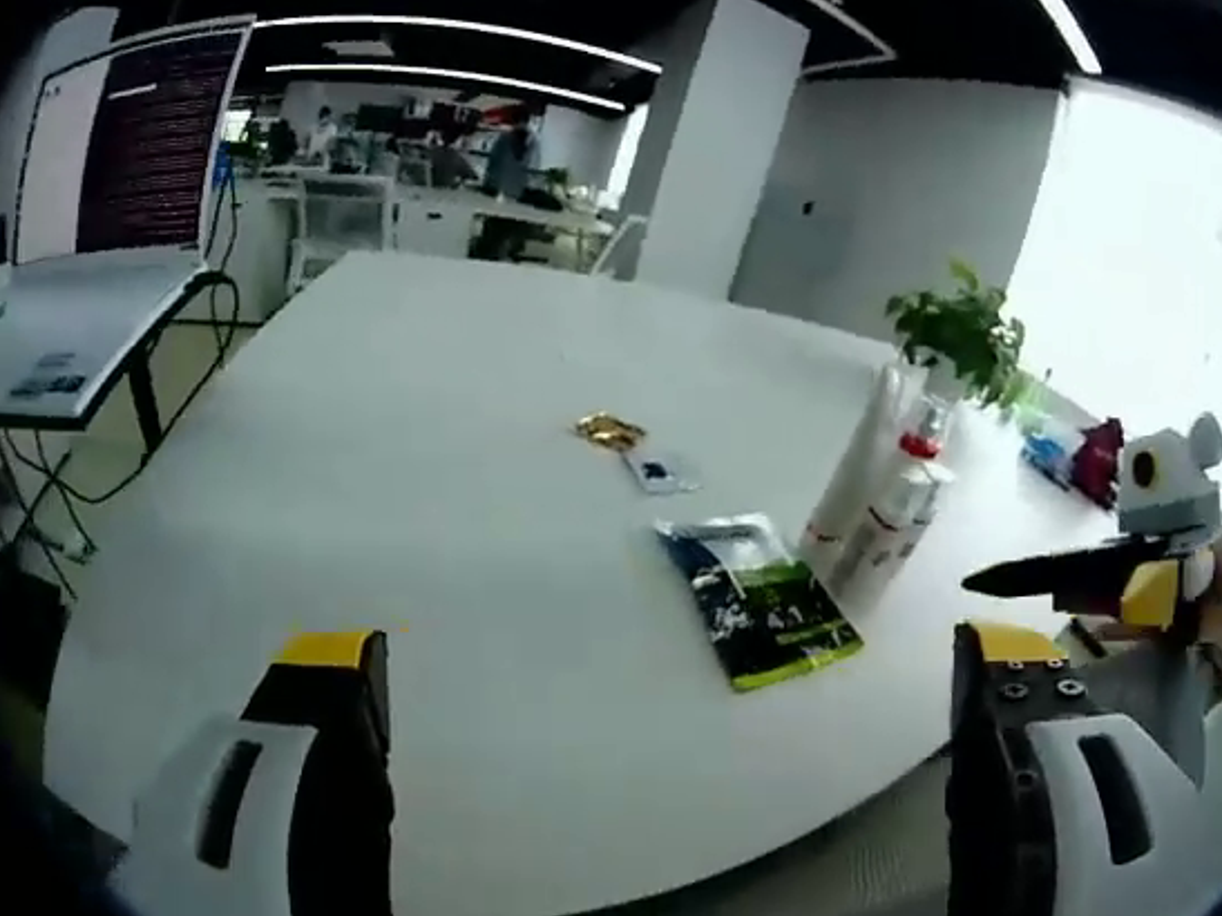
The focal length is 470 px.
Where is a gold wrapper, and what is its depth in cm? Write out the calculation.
Position in the image: (606, 430)
Edges: (582, 420), (637, 444)
Apparent size = √((637 - 582)² + (444 - 420)²) = 60 px
True size ≈ 6.4 cm
Depth = focal length × true size / apparent size = 470 × 6.4 / 60 = 50.1 cm
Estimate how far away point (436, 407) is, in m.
0.44
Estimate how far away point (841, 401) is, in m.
0.81
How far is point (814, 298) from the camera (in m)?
3.26
